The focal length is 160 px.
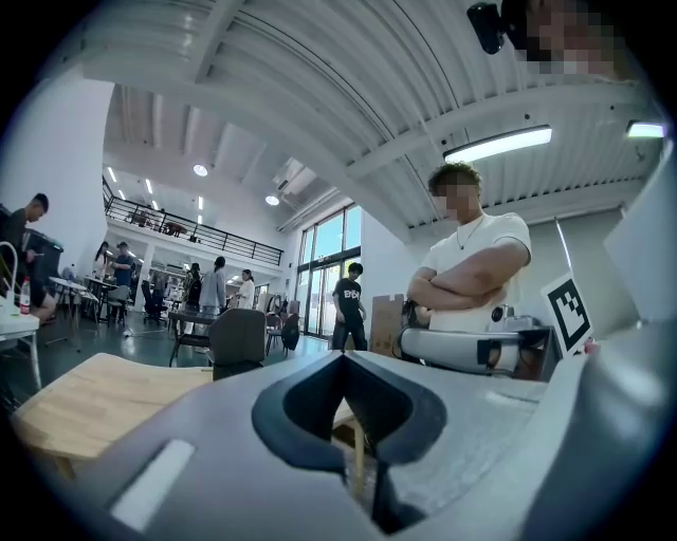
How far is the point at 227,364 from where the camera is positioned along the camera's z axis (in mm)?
852

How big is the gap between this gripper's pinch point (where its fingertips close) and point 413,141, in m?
1.857

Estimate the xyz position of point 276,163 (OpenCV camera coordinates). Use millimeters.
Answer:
(-2286, -3885, 4793)

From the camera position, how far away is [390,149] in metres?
1.373

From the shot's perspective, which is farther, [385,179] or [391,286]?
[391,286]

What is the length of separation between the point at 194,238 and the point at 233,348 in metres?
6.402

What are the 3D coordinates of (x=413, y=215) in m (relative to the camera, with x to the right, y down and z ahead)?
(1.280, -1.027, 2.618)

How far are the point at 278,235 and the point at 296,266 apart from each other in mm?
2130

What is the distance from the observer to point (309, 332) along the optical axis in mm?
5066

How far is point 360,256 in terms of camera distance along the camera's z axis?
412.0cm

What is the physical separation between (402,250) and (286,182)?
409.2 centimetres

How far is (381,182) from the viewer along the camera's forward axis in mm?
2006

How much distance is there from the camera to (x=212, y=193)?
15.936ft

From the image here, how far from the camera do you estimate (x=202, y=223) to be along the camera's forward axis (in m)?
4.796

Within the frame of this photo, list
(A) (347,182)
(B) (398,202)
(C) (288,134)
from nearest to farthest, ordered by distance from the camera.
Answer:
(C) (288,134), (A) (347,182), (B) (398,202)

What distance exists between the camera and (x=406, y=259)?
3.062 metres

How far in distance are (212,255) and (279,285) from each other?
2956mm

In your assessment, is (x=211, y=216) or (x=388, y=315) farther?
(x=211, y=216)

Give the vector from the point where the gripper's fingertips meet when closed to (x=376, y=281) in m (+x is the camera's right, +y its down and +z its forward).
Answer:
(0.757, 0.148, 3.341)

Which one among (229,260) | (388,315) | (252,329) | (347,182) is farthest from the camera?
(229,260)

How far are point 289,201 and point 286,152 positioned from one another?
511.1 cm

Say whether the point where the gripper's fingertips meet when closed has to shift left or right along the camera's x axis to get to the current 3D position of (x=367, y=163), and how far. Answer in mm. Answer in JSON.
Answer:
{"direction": "right", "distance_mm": 287}

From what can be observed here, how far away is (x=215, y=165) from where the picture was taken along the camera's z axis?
4.518 metres

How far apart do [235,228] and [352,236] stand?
15.850 ft

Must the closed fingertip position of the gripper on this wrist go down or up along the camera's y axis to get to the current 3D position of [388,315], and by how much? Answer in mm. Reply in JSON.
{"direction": "down", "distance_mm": 738}

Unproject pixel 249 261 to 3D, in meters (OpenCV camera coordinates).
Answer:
(-3.715, -0.444, 5.929)

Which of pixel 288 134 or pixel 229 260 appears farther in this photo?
pixel 229 260
